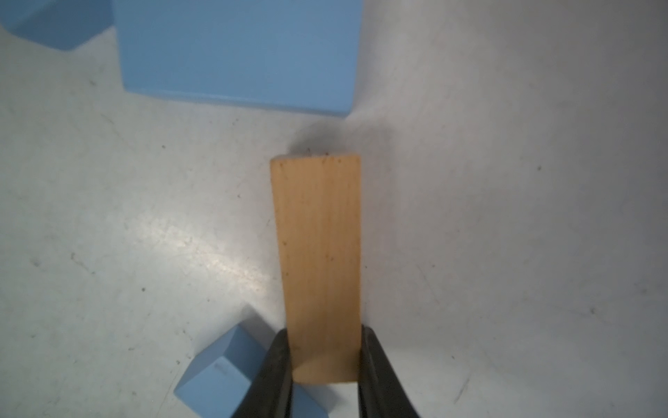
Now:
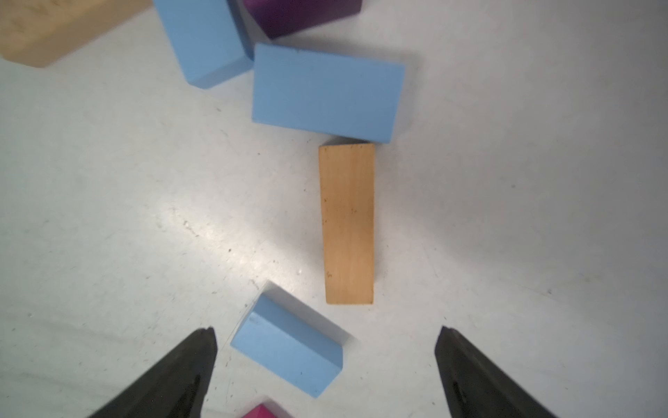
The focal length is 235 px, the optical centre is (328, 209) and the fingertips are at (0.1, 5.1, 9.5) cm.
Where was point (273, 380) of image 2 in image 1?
out of view
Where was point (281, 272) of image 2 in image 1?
[221, 312]
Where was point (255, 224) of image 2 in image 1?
[175, 249]
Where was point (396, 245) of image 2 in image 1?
[378, 264]
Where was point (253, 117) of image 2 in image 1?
[126, 83]
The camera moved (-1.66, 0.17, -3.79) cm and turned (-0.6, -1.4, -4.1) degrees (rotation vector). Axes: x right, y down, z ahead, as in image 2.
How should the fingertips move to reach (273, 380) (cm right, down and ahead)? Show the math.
Match in image 1: out of view, so can't triangulate
Estimated depth ≈ 15.4 cm
Right of the camera ≈ -3.6 cm
Down from the camera ≈ 10.5 cm
Offset = (right, down, depth) - fingertips = (-3.6, 10.5, 15.4) - (0.1, 5.1, 9.5) = (-3.7, 5.4, 5.9) cm
Between the fingers? no
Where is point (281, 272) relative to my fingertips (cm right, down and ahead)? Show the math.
Match in image 1: (221, 312)
Lens distortion: small
Corrected for the turn = (221, 312) rotated by (0.6, 1.4, 4.1) degrees = (221, 300)
Parallax in x = 221 - 281 = -60 px
Pixels from centre = 221 - 328 = -107 px
Depth = (focal length * move right - pixels from centre * move ahead) / parallax = (235 * (-1.66) - (-107) * (-3.79)) / (-60) = (-390.1 - 405.53) / (-60) = -795.63 / (-60) = 13.3 cm
Right of the camera ≈ -2.7 cm
Down from the camera ≈ 3.3 cm
Offset = (right, down, depth) - fingertips = (-2.7, 3.3, 13.3) - (0.1, 5.1, 9.5) = (-2.8, -1.8, 3.8) cm
Between the fingers? no
